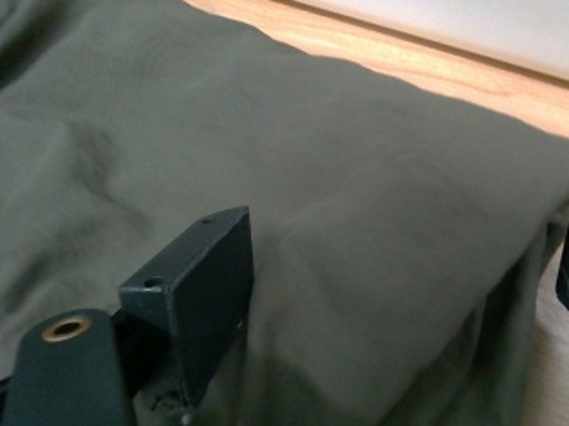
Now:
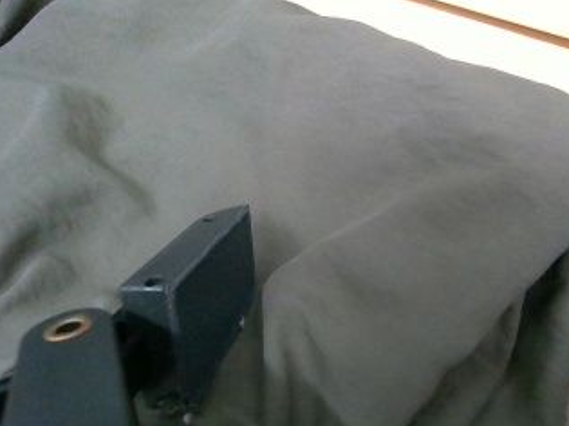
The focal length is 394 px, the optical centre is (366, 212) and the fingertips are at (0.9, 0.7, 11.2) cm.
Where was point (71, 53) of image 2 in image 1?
[77, 90]
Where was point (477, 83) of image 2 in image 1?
[448, 110]
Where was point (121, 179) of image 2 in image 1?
[124, 210]
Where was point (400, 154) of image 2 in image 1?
[379, 169]
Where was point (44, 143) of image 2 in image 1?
[52, 178]
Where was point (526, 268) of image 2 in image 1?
[484, 276]
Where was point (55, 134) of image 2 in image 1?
[62, 168]
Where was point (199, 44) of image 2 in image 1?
[197, 81]
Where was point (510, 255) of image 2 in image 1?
[470, 264]
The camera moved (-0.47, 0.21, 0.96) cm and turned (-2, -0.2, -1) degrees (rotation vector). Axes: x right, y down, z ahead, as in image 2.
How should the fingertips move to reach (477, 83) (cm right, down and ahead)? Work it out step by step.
In image 1: (448, 110)
Lens distortion: small
Corrected for the turn = (448, 110) rotated by (2, 0.2, 1) degrees = (452, 97)
Parallax in x = 452 - 477 = -25 px
Pixels from centre = 452 - 366 = 86 px
Depth = (focal length * move right - pixels from centre * move ahead) / parallax = (394 * (-0.47) - 86 * 0.96) / (-25) = (-185.18 - 82.56) / (-25) = -267.74 / (-25) = 10.7 cm
Right of the camera = (x - centre x) * depth / focal length = (477 - 366) * 10.7 / 394 = 3.0 cm
Down from the camera = (y - centre y) * depth / focal length = (83 - 212) * 10.7 / 394 = -3.5 cm
From the fingertips = (right, down, depth) - fingertips = (3.0, -3.5, 10.7) - (0.9, 0.7, 11.2) = (2.1, -4.2, -0.5) cm
If I closed now, would that point be between the fingertips? no
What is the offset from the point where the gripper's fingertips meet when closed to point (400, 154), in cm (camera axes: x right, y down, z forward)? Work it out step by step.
In image 1: (379, 169)
Lens distortion: small
Corrected for the turn = (379, 169) rotated by (2, 0.2, 1) degrees = (381, 155)
Parallax in x = 381 - 400 = -19 px
Pixels from centre = 381 - 366 = 15 px
Depth = (focal length * move right - pixels from centre * move ahead) / parallax = (394 * (-0.47) - 15 * 0.96) / (-19) = (-185.18 - 14.4) / (-19) = -199.58 / (-19) = 10.5 cm
Right of the camera = (x - centre x) * depth / focal length = (400 - 366) * 10.5 / 394 = 0.9 cm
Down from the camera = (y - centre y) * depth / focal length = (154 - 212) * 10.5 / 394 = -1.5 cm
From the fingertips = (right, down, depth) - fingertips = (0.9, -1.5, 10.5) - (0.9, 0.7, 11.2) = (0.0, -2.2, -0.7) cm
If I closed now, would that point be between the fingertips? no
